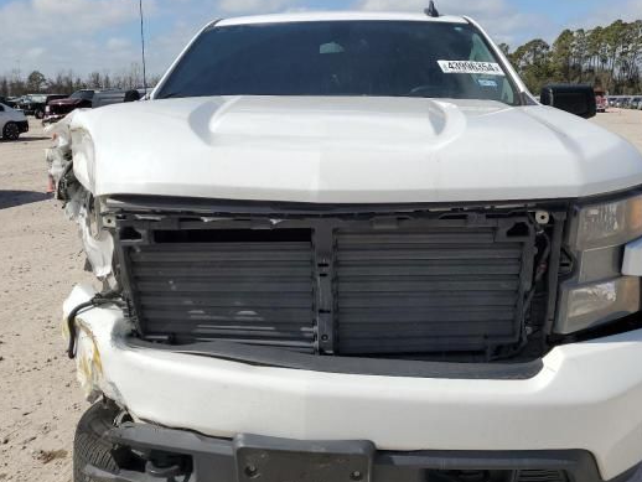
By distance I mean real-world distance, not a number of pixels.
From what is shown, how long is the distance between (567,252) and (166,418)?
124cm

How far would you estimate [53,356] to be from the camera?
384 centimetres

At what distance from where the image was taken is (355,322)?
1.80m

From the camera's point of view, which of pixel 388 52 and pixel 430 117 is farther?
pixel 388 52

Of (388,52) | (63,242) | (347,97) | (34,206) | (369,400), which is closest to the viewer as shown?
(369,400)

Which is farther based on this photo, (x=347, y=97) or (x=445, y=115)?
(x=347, y=97)

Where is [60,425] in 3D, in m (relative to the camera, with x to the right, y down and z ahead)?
(-1.28, 0.91, 3.05)

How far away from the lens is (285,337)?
1.84 metres

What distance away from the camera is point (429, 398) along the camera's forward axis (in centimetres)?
160

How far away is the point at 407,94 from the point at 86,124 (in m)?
1.54

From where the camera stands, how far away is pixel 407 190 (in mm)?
1617

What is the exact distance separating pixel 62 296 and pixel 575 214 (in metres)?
4.30

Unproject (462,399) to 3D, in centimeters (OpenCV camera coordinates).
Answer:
(37, 42, 159)

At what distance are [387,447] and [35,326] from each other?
136 inches

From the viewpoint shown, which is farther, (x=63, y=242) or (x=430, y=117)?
(x=63, y=242)

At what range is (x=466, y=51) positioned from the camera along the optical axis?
10.8ft

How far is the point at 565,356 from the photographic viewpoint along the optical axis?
1.66m

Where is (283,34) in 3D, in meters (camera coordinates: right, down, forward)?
(-0.21, -1.15, 3.42)

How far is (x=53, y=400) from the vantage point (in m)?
3.30

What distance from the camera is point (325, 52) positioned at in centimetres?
325

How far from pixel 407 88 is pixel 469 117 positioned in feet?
3.25

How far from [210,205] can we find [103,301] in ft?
2.00

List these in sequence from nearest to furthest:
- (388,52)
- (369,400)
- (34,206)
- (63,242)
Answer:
(369,400), (388,52), (63,242), (34,206)
